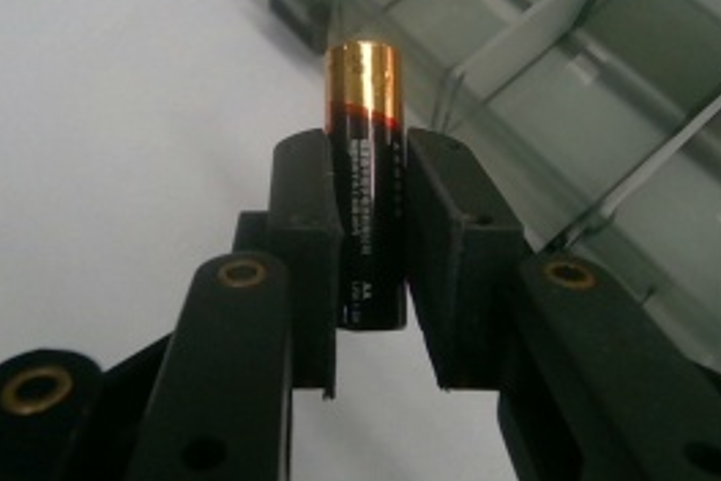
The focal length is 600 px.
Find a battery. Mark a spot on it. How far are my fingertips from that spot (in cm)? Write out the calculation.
Where the fingertips would meet: at (357, 189), depth ≈ 11.2 cm
Battery: at (364, 179), depth ≈ 10.0 cm
Forward = object depth − fingertip depth = 10.0 − 11.2 = -1.2 cm
Right of the fingertips ≈ 0.0 cm
Down from the fingertips ≈ -0.3 cm
Total distance = √(forward² + right² + down²) = √((-1.2)² + 0.0² + (-0.3)²) = 1.2 cm
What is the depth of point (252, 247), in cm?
8.6
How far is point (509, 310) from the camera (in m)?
0.07
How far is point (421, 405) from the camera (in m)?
0.16
